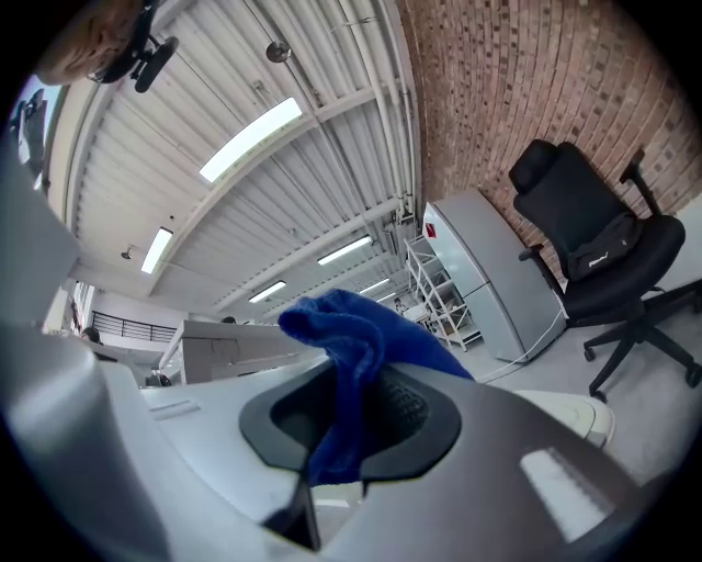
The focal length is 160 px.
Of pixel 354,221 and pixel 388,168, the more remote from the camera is pixel 354,221.
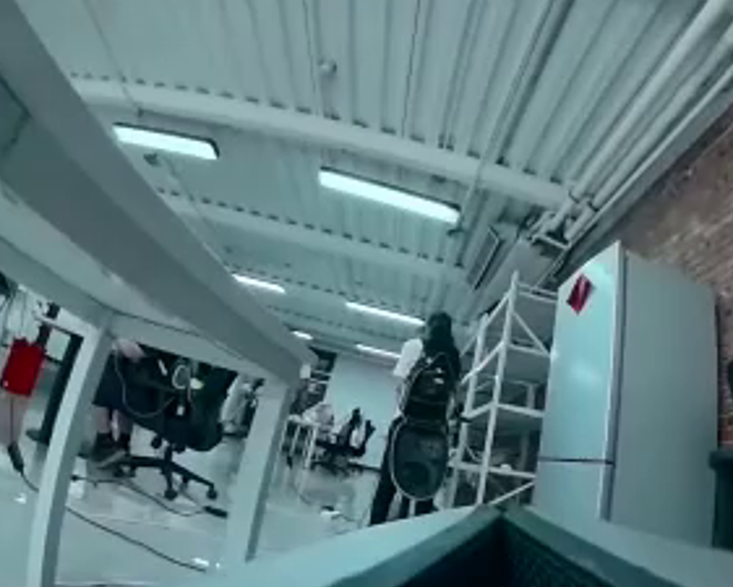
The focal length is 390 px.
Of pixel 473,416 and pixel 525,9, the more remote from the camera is pixel 473,416.
